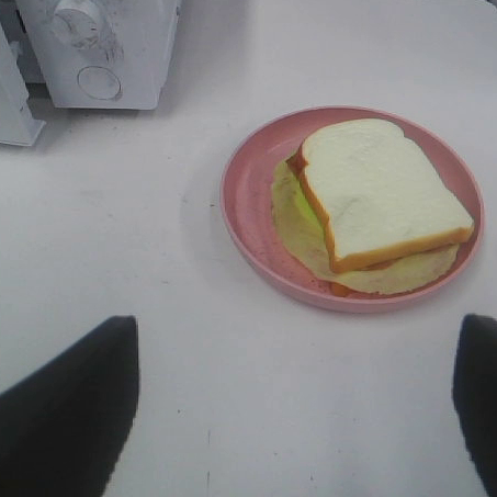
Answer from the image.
(1) Would a sleeve tailored to the round button seen at (98, 82) be too loose on the pink plate seen at (247, 179)?
Solution: No
(2) Is the round button seen at (98, 82) more likely than the pink plate seen at (247, 179) to fit entirely within the robot hand?
Solution: Yes
